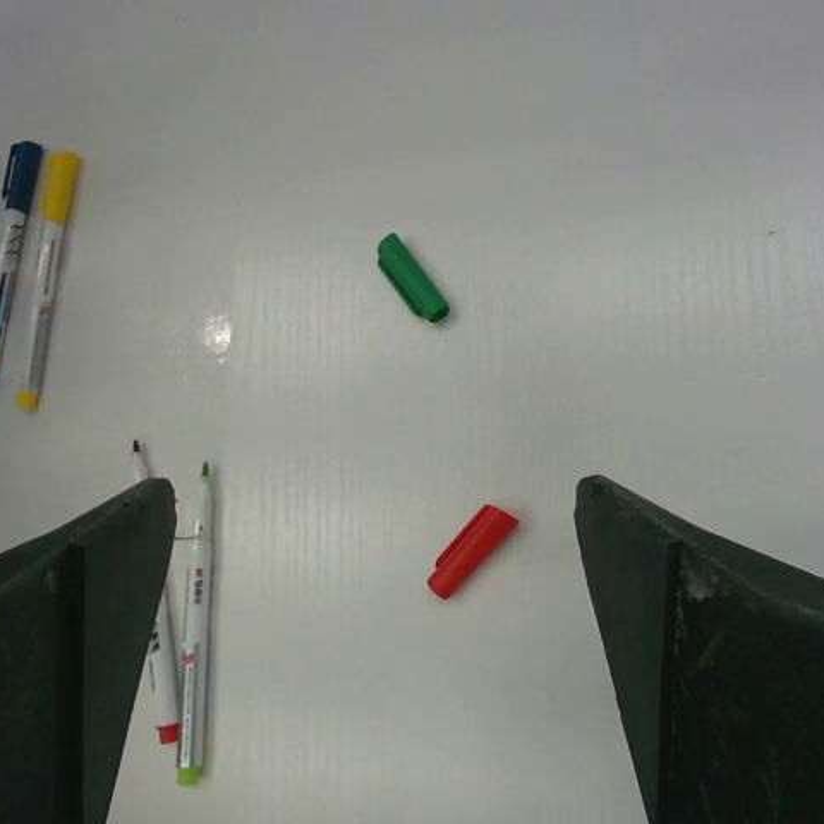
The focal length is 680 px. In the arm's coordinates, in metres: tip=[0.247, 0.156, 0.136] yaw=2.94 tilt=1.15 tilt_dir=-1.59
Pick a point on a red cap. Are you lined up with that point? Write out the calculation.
Red cap: at (491, 524)
Where the gripper would land, going straight down: (486, 525)
Gap right in the image ≈ 0.002 m
Gap up in the image ≈ 0.000 m
Image right, in the arm's axes = (cos(yaw), sin(yaw)) = (cos(2.94), sin(2.94)) = (-0.980, 0.200)
Image up, in the arm's axes = (-sin(yaw), cos(yaw)) = (-0.200, -0.980)
Move = gap right · image right + gap up · image up = 0.002 · (-0.980, 0.200) + 0.000 · (-0.200, -0.980) = (-0.002, 0.000) m
Target = tip + move = (0.247, 0.156) + (-0.002, 0.000) = (0.245, 0.156) m
Length of the move = √((-0.002)² + 0.000²) = 0.002 m
Lined up (within 0.02 m)? 0.002 < 0.02, so yes
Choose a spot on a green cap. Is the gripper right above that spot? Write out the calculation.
Green cap: at (399, 265)
Where the gripper would land, going straight down: (486, 525)
Gap right in the image ≈ -0.031 m
Gap up in the image ≈ 0.108 m
Image right, in the arm's axes = (cos(yaw), sin(yaw)) = (cos(2.94), sin(2.94)) = (-0.980, 0.200)
Image up, in the arm's axes = (-sin(yaw), cos(yaw)) = (-0.200, -0.980)
Move = gap right · image right + gap up · image up = -0.031 · (-0.980, 0.200) + 0.108 · (-0.200, -0.980) = (0.009, -0.112) m
Target = tip + move = (0.247, 0.156) + (0.009, -0.112) = (0.256, 0.044) m
Length of the move = √(0.009² + (-0.112)²) = 0.112 m
Lined up (within 0.02 m)? 0.112 ≥ 0.02, so no
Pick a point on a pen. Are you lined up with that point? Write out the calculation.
Pen: at (21, 172)
Where the gripper would land, going straight down: (486, 525)
Gap right in the image ≈ -0.248 m
Gap up in the image ≈ 0.198 m
Image right, in the arm's axes = (cos(yaw), sin(yaw)) = (cos(2.94), sin(2.94)) = (-0.980, 0.200)
Image up, in the arm's axes = (-sin(yaw), cos(yaw)) = (-0.200, -0.980)
Move = gap right · image right + gap up · image up = -0.248 · (-0.980, 0.200) + 0.198 · (-0.200, -0.980) = (0.203, -0.244) m
Target = tip + move = (0.247, 0.156) + (0.203, -0.244) = (0.450, -0.088) m
Length of the move = √(0.203² + (-0.244)²) = 0.317 m
Lined up (within 0.02 m)? 0.317 ≥ 0.02, so no
